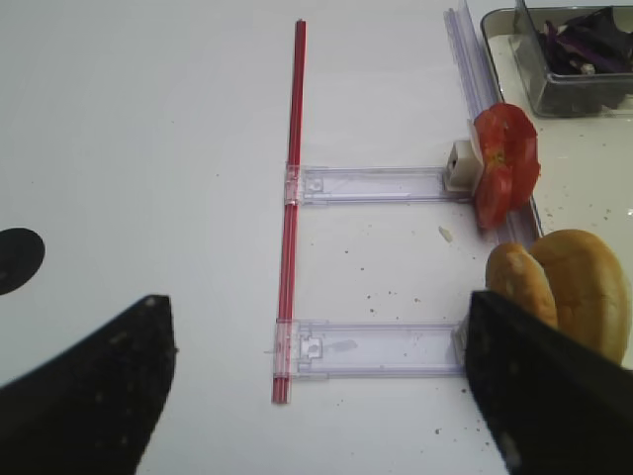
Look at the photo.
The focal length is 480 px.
Query: Which is the more faraway one, the point at (557, 72) or the point at (325, 389)?
Result: The point at (557, 72).
Query: Which is the more faraway one, the point at (608, 444) or the point at (441, 123)?
Result: The point at (441, 123).
Query: Which is the more faraway one, the point at (225, 201) or the point at (379, 438)?
Result: The point at (225, 201).
Query: Give the 3D distance separating the point at (377, 195) and the point at (379, 438). (Unit: cm)
Result: 18.4 cm.
